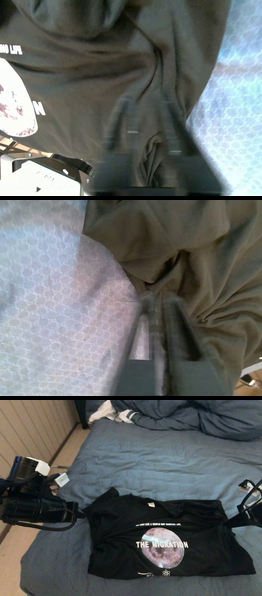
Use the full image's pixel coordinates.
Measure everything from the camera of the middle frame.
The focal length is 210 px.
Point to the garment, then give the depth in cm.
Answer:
(225, 251), 20.0 cm

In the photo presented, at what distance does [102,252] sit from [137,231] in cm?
4.2

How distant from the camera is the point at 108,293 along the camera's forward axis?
19.1 cm

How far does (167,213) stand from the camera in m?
0.149

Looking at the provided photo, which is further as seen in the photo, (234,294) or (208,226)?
(234,294)

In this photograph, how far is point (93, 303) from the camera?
0.189 meters

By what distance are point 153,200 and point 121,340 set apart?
0.132 m

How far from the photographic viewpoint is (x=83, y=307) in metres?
0.187

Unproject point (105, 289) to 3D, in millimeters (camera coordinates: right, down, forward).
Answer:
(-23, -8, 190)

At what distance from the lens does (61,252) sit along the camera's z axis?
0.170m

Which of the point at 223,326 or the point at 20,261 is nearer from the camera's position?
the point at 20,261

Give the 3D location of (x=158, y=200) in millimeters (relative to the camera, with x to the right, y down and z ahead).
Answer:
(19, -69, 146)

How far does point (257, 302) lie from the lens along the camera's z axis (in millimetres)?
238

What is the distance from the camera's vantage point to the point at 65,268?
0.174m

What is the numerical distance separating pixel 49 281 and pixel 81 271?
2.7cm

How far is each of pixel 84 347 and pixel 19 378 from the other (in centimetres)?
6.1

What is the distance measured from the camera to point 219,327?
0.223 m
